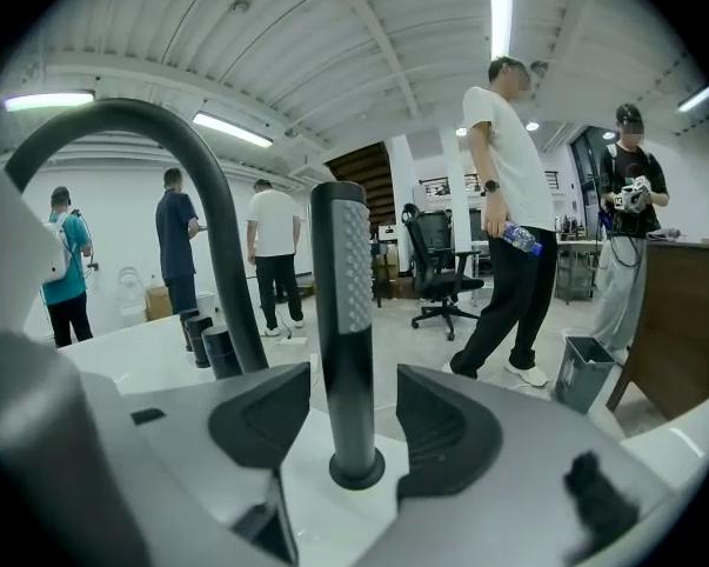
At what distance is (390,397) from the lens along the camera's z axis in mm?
864

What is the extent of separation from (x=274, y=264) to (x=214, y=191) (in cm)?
177.6

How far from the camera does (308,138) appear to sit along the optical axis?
7.825 feet

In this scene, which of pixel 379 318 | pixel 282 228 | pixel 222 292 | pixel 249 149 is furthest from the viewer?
pixel 249 149

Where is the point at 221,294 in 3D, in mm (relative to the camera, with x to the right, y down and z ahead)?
(-97, 9, 113)

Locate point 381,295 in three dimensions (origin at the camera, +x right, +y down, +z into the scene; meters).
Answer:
(0.437, 0.201, 2.859)

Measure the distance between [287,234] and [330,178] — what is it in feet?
10.887

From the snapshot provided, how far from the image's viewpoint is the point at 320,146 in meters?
2.638

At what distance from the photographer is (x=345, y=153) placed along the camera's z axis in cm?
288.9

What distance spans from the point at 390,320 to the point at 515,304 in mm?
1405

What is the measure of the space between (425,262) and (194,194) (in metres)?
3.698

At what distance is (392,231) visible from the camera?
349.6 centimetres

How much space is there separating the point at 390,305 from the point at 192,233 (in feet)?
7.701

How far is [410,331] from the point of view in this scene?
161.2 cm

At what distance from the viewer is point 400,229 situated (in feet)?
9.052

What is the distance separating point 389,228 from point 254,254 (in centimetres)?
266.8

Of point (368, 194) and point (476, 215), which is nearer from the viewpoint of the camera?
point (476, 215)

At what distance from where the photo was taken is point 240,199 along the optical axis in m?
3.016

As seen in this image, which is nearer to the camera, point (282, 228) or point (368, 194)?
point (282, 228)

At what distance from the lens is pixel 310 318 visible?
7.340 feet

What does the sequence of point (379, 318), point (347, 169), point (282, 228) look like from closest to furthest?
point (282, 228) < point (379, 318) < point (347, 169)

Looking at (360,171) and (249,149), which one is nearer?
(249,149)

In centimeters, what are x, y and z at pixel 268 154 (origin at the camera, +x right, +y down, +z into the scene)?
(-170.9, -256.0, 286.8)
